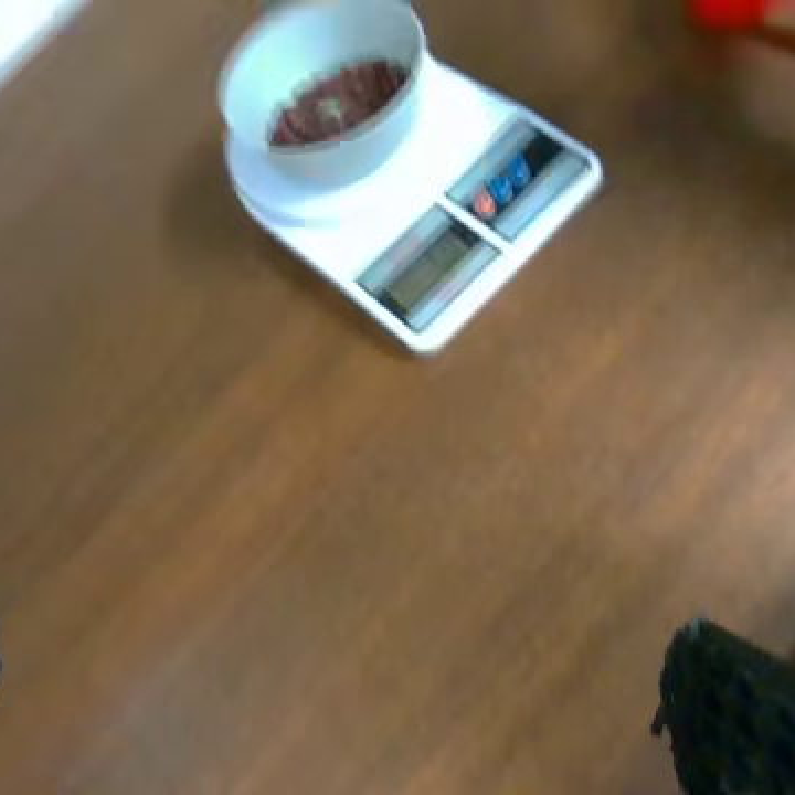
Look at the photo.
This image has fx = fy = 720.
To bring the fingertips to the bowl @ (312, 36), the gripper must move 0.7 inches left, 3.1 inches up and 16.8 inches forward.
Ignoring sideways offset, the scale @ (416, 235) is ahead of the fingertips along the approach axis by 13.5 inches.
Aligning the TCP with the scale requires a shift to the right.
